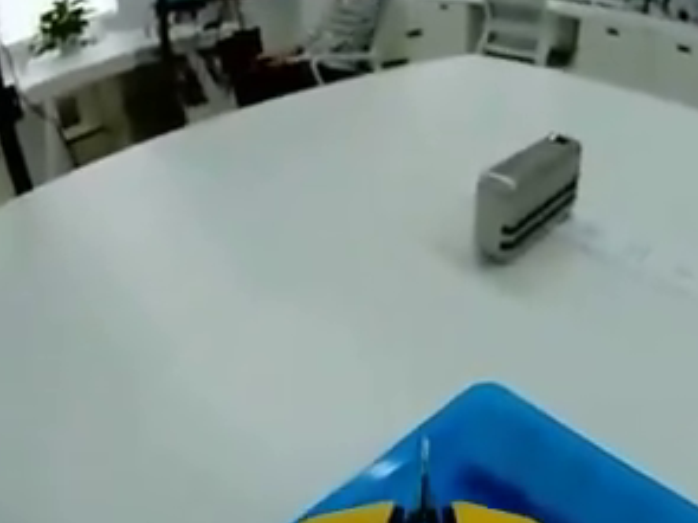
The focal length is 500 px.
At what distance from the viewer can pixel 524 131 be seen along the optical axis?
1.932 feet

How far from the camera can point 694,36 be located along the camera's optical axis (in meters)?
1.79

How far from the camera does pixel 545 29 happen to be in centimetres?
243.0

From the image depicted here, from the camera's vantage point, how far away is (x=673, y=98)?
1.98 m

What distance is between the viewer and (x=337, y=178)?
1.628 ft

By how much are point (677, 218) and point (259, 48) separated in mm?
2504

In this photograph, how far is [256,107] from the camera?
0.75m

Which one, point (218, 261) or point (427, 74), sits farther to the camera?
point (427, 74)

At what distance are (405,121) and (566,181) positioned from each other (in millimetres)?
313

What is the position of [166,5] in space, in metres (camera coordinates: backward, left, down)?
(-1.516, 0.666, -0.885)

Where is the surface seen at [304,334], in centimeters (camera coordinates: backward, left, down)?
(-30.7, 2.8, 4.5)

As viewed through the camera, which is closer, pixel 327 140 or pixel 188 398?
pixel 188 398

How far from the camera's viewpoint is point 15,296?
0.37m

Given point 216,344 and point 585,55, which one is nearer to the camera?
point 216,344

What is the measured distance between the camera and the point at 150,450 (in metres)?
0.24

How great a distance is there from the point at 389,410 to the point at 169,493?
121 millimetres

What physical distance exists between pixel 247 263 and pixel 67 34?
2.95m
